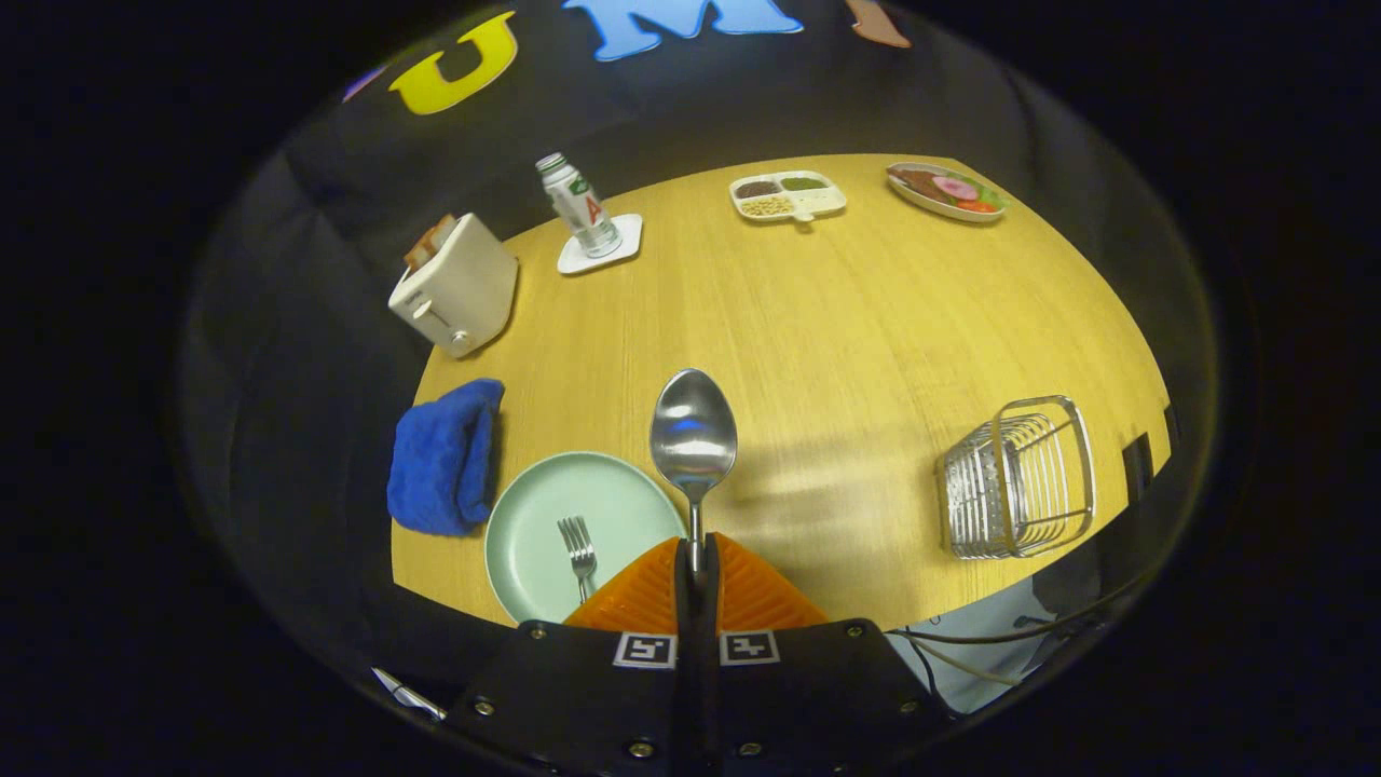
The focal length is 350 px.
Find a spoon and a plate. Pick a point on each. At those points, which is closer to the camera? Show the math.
Spoon: at (695, 437), depth: about 15.0 cm
Plate: at (539, 540), depth: about 26.9 cm
Depths: 15.0 < 26.9
Closer: spoon
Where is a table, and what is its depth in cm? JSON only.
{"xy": [863, 324], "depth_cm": 30.9}
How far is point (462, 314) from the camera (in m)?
0.366
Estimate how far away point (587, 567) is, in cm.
24.5
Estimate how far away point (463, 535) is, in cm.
29.2
